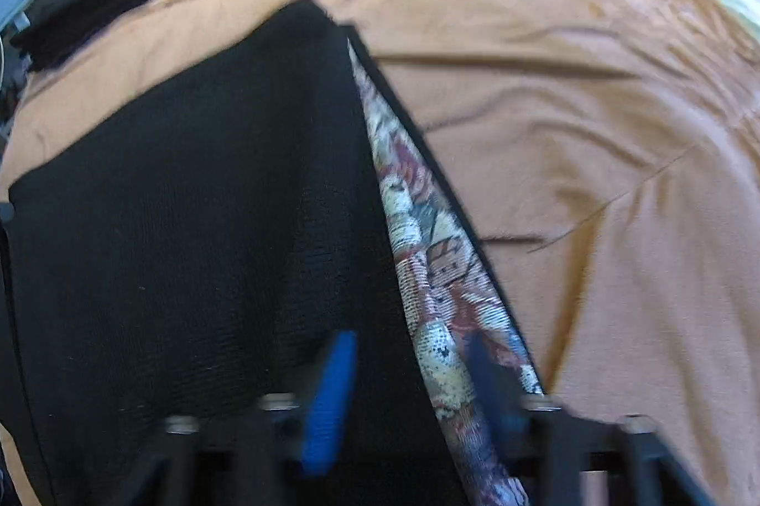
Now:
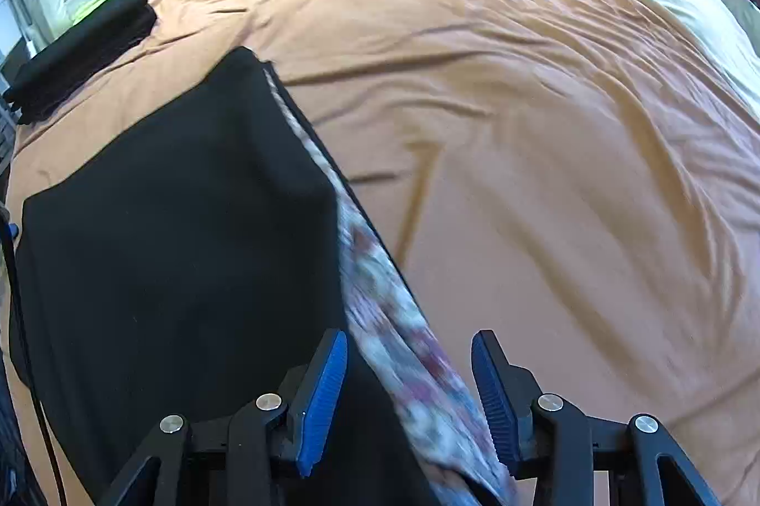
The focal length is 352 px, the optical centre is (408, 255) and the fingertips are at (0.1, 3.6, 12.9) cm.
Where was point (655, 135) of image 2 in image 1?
out of view
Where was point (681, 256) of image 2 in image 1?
out of view
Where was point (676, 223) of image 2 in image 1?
out of view
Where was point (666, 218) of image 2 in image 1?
out of view
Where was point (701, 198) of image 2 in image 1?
out of view
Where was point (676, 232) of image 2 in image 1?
out of view
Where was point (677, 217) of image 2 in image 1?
out of view
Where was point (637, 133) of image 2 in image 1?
out of view
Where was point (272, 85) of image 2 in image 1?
[353, 59]
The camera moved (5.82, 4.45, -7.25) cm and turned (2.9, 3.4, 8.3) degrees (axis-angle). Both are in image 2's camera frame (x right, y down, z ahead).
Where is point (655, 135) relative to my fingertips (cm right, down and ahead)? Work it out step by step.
Same point in image 1: out of view, so can't triangulate
Depth by eye: about 22.3 cm
Right of the camera: about 20.3 cm
Down from the camera: about -9.9 cm
Offset = (right, down, depth) - fingertips = (20.3, -9.9, 22.3) - (0.1, 3.6, 12.9) = (20.2, -13.5, 9.4) cm
Between the fingers? no
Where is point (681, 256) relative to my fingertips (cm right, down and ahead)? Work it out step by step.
Same point in image 1: out of view, so can't triangulate
Depth by eye: about 18.3 cm
Right of the camera: about 18.3 cm
Down from the camera: about 0.1 cm
Offset = (right, down, depth) - fingertips = (18.3, 0.1, 18.3) - (0.1, 3.6, 12.9) = (18.2, -3.5, 5.4) cm
Between the fingers? no
